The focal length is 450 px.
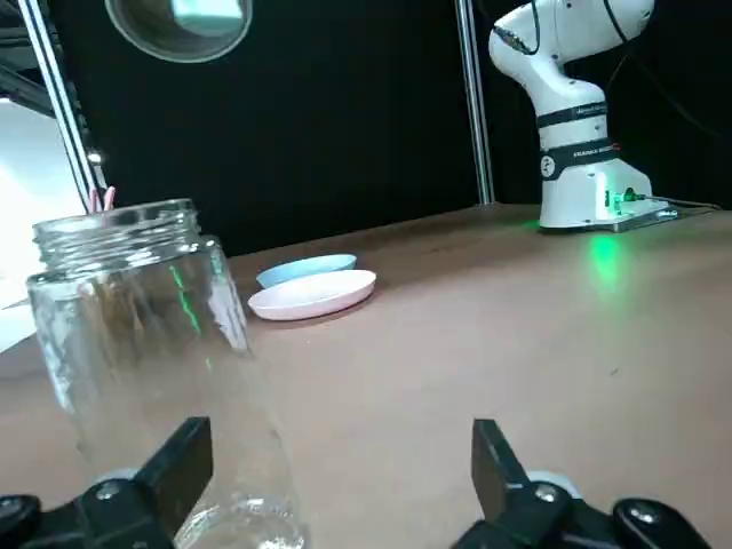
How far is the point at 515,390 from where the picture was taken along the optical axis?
30.4 centimetres

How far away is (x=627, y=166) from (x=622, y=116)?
12.8 centimetres

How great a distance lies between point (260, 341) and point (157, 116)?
95.5cm

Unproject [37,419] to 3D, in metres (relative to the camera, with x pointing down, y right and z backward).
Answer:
(0.129, -0.309, -0.410)

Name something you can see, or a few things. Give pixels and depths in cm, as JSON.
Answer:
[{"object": "jar", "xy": [149, 343], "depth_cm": 15.3}]

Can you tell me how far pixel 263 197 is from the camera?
1.288m

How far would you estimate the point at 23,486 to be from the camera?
0.302 metres

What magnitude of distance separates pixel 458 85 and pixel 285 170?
0.606 metres

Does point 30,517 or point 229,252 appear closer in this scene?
point 30,517

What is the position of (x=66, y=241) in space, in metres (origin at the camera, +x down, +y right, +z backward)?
(-0.013, -0.101, -0.147)

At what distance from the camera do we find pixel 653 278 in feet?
1.538

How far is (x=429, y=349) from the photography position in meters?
0.402

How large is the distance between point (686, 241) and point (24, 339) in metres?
1.045

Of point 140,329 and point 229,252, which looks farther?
point 229,252

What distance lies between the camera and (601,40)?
69.5cm

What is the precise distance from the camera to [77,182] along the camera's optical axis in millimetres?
1159

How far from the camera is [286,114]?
1.264m

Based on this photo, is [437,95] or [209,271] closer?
[209,271]
